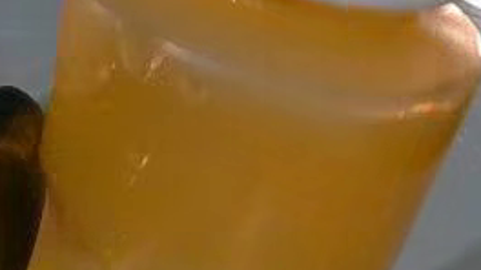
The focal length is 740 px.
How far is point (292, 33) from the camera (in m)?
0.08
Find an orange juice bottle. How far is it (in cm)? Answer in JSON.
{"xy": [270, 59], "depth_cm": 7.7}
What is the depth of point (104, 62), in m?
0.08
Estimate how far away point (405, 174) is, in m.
0.08
